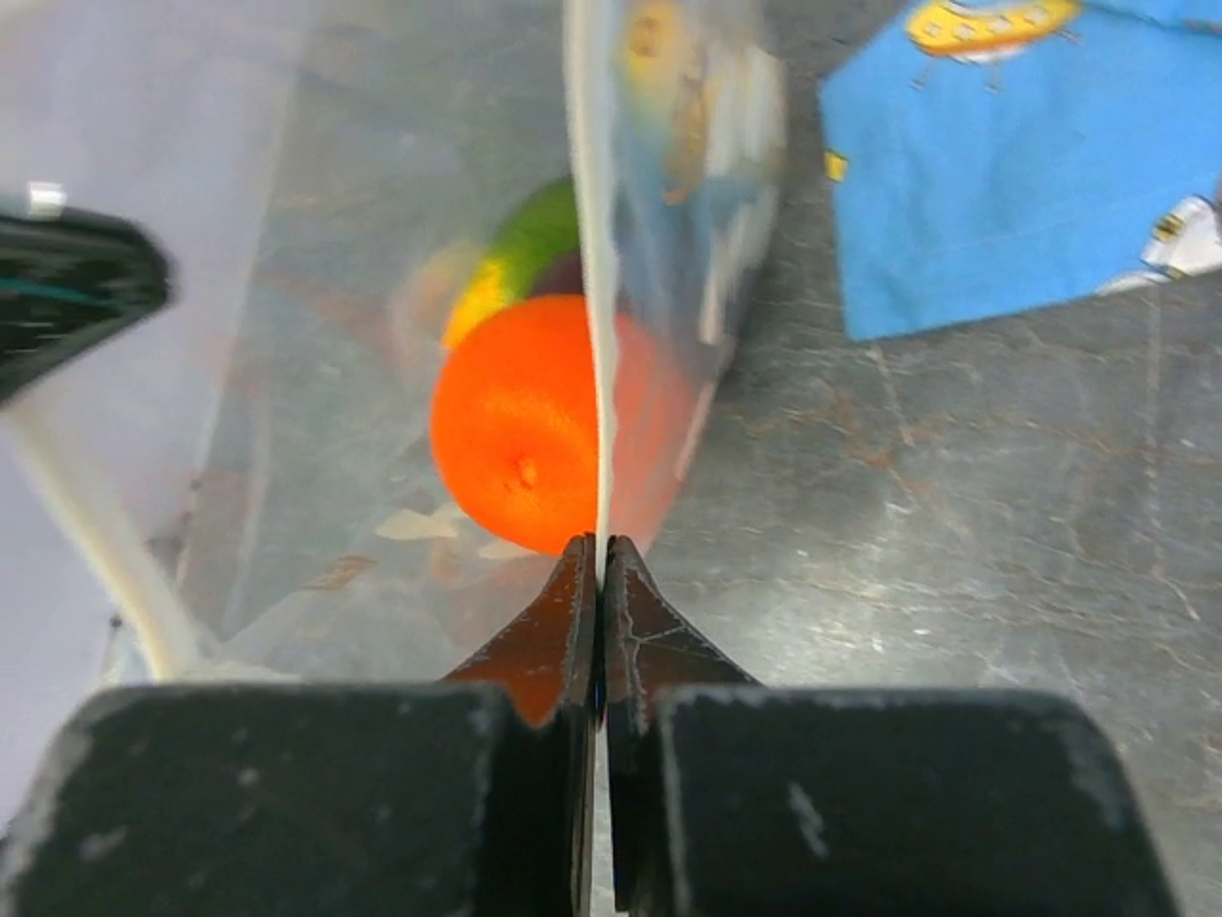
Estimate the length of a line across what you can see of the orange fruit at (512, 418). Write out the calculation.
Physical span ≈ 6.4 cm
Edges: (505, 309), (521, 545)
Apparent span = √((521 − 505)² + (545 − 309)²) = 237 px
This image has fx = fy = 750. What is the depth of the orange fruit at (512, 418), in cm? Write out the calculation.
Distance from the camera = focal length × physical span / apparent span = 750 × 6.4 / 237 = 20.3 cm
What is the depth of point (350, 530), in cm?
45.7
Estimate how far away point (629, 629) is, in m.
0.095
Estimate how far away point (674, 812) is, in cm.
3.3
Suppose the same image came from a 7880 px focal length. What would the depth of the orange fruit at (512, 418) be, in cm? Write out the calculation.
Distance from the camera = focal length × physical span / apparent span = 7880 × 6.4 / 237 = 212.8 cm
